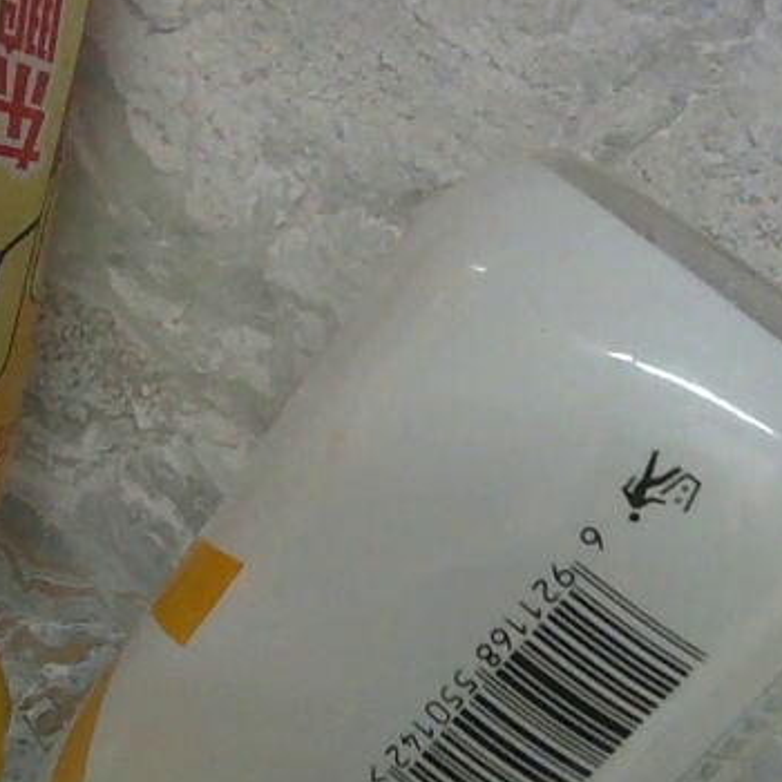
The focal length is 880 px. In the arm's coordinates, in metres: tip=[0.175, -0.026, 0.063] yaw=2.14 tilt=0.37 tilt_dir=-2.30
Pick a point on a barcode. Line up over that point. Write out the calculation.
Barcode: pixel (555, 711)
Where the gripper would land: (438, 688)
Gap right in the picture ≈ 0.012 m
Gap up in the picture ≈ 0.007 m (measured in the arm's xy plane; from this camera angle, the point appears below the landing spot)
Picture right, in the arm's axes = (cos(yaw), sin(yaw)) = (cos(2.14), sin(2.14)) = (-0.539, 0.842)
Picture up, in the arm's axes = (-sin(yaw), cos(yaw)) = (-0.842, -0.539)
Move = gap right * picture right + gap up * picture up = 0.012 * (-0.539, 0.842) + 0.007 * (-0.842, -0.539) = (-0.012, 0.006) m
Target = tip + move = (0.175, -0.026) + (-0.012, 0.006) = (0.163, -0.020) m
Length of the move = sqrt((-0.012)^2 + 0.006^2) = 0.013 m
Lined up before the move (within 0.02 m)? 0.013 < 0.02, so yes
